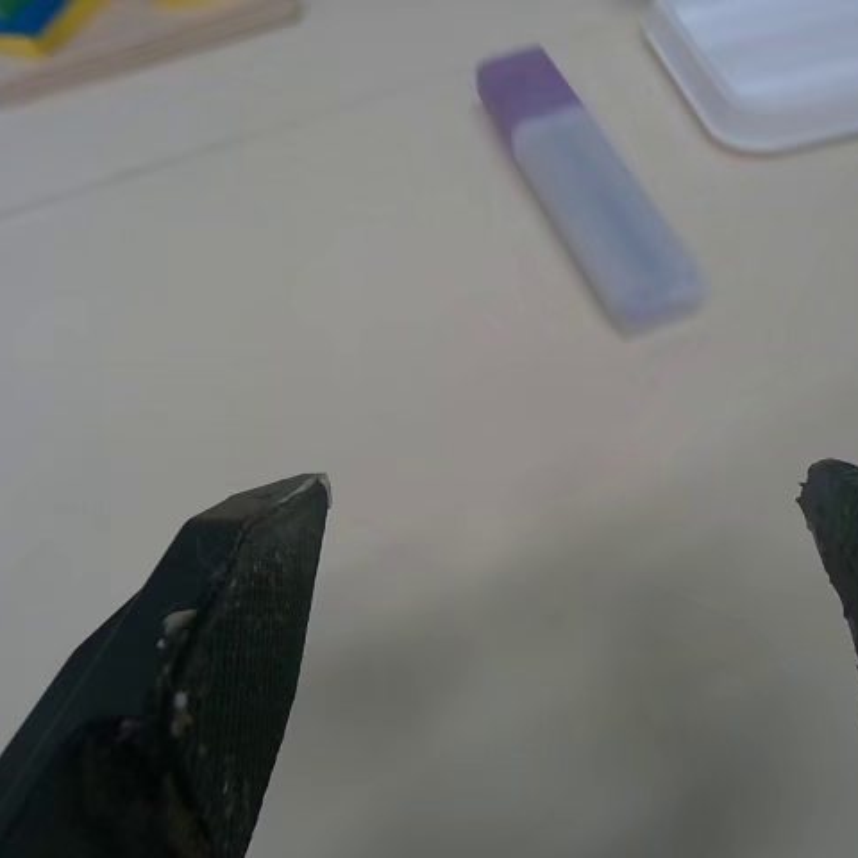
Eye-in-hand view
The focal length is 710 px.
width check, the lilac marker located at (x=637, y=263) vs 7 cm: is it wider no
